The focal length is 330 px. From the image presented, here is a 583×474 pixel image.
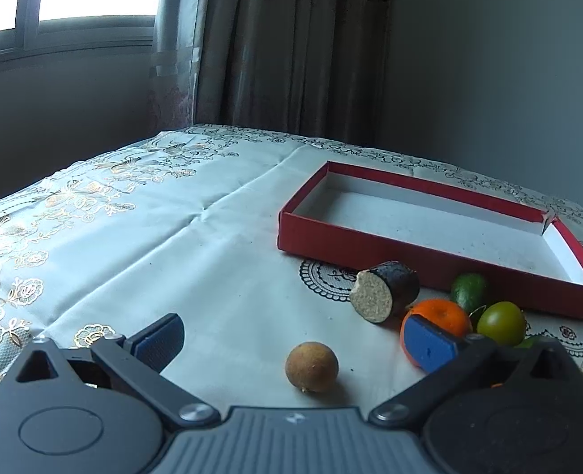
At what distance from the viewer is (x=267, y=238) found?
0.295 meters

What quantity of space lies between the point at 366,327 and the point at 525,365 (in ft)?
0.468

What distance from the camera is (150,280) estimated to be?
0.226m

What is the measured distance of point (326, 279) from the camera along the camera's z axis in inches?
9.94

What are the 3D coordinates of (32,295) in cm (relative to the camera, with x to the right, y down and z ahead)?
(-18.9, 4.3, 18.7)

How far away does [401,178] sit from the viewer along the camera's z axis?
39.9cm

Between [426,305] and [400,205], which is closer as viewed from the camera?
[426,305]

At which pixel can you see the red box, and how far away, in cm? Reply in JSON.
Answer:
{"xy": [394, 254], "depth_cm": 24.0}

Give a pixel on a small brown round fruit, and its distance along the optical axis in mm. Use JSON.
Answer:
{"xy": [312, 367], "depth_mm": 153}

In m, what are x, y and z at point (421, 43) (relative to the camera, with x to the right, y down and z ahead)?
(0.509, -0.762, 1.087)

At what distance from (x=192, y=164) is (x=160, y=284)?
0.281m

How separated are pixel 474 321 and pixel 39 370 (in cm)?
23.6

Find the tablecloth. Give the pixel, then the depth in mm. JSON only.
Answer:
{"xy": [147, 243], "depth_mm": 271}

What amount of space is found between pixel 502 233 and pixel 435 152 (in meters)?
0.959

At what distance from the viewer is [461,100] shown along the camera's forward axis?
1.060m

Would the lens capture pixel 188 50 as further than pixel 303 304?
Yes

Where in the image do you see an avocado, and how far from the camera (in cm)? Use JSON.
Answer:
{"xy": [469, 287], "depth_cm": 21.2}

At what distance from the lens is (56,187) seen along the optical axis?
361mm

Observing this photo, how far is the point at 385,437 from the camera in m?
0.053

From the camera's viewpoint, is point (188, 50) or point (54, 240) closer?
point (54, 240)

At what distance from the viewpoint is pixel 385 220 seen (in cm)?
35.0
